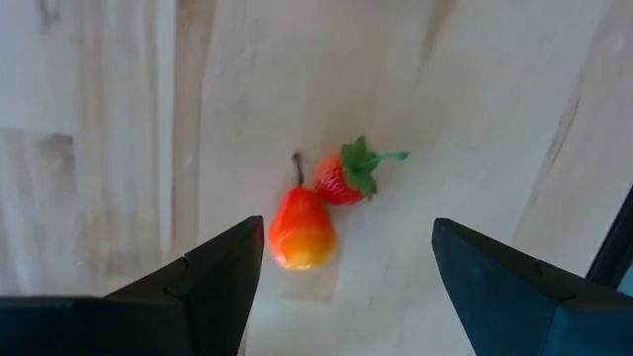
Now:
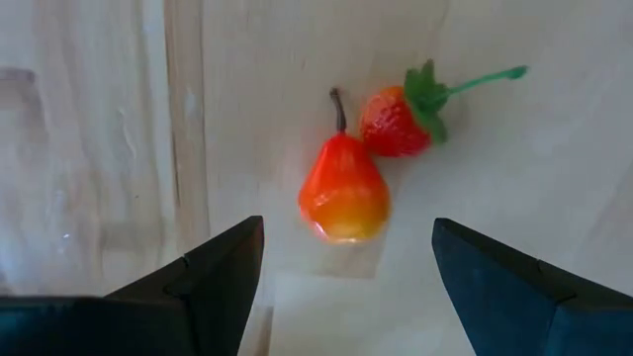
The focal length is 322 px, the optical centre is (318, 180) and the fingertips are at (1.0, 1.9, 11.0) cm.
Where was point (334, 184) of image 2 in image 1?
[294, 223]
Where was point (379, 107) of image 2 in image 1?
[325, 169]
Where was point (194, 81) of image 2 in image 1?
[191, 147]
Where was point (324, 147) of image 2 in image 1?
[287, 196]
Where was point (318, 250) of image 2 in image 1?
[284, 278]
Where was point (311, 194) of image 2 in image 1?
[276, 232]
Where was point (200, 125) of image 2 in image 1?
[194, 176]
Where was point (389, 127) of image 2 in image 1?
[332, 183]
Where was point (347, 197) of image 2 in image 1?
[304, 233]
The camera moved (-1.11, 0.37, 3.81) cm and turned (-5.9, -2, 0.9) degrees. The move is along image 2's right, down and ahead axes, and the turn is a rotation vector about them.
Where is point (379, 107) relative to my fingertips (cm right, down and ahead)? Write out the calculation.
Same point in image 1: (325, 169)
Lens distortion: small
With the camera's turn undone = (325, 169) rotated by (5.9, 2, -0.9) degrees = (336, 135)
Shift in x = 336 - 379 = -43 px
Pixels from centre = 336 - 318 = 18 px
Depth = (focal length * move right - pixels from centre * move ahead) / shift = (322 * (-1.11) - 18 * 3.81) / (-43) = (-357.42 - 68.58) / (-43) = -426 / (-43) = 9.9 cm
Right of the camera = (x - centre x) * depth / focal length = (379 - 318) * 9.9 / 322 = 1.9 cm
Down from the camera = (y - centre y) * depth / focal length = (107 - 180) * 9.9 / 322 = -2.2 cm
From the fingertips = (right, down, depth) - fingertips = (1.9, -2.2, 9.9) - (1.0, 1.9, 11.0) = (0.9, -4.1, -1.1) cm
Between the fingers? no
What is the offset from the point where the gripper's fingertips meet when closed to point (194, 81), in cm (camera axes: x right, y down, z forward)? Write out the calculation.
Same point in image 1: (191, 147)
Lens distortion: small
With the camera's turn undone = (191, 147) rotated by (5.9, 2, -0.9) degrees = (201, 116)
Shift in y = 116 - 81 = 35 px
Pixels from centre = 116 - 180 = -64 px
Depth = (focal length * move down - pixels from centre * move ahead) / shift = (322 * 0.37 - (-64) * 3.81) / 35 = (119.14 - (-243.84)) / 35 = 362.98 / 35 = 10.4 cm
Right of the camera = (x - centre x) * depth / focal length = (194 - 318) * 10.4 / 322 = -4.0 cm
Down from the camera = (y - centre y) * depth / focal length = (81 - 180) * 10.4 / 322 = -3.2 cm
From the fingertips = (right, down, depth) - fingertips = (-4.0, -3.2, 10.4) - (1.0, 1.9, 11.0) = (-5.0, -5.1, -0.6) cm
Between the fingers? no
